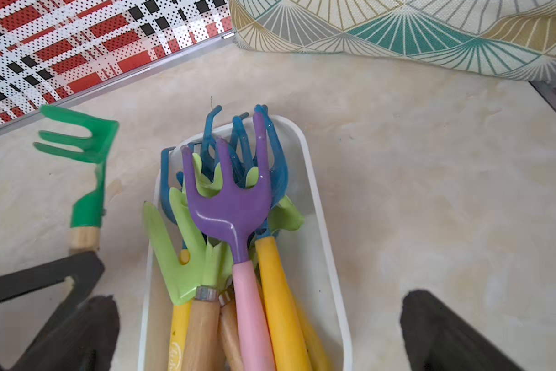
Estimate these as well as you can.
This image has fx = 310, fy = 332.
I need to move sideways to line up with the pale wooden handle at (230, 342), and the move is 21 mm to the left.
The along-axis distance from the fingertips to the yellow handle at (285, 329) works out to 85 mm.
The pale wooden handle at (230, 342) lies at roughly 246 mm from the camera.
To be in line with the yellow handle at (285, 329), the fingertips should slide 22 mm to the right.
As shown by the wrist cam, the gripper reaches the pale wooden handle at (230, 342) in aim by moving down.
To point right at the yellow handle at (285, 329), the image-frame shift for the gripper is down.
